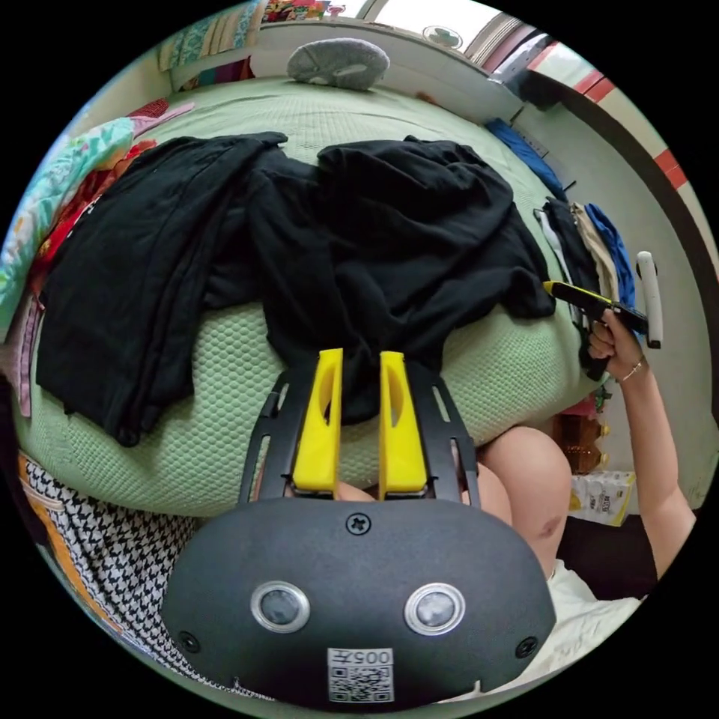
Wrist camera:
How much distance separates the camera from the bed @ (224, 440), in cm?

About 12.3 cm

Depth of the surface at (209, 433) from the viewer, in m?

About 0.120 m

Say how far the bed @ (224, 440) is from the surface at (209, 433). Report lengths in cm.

About 1.2 cm

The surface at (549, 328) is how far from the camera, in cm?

About 21.4 cm

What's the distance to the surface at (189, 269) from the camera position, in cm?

About 11.1 cm

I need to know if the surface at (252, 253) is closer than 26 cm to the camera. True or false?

True

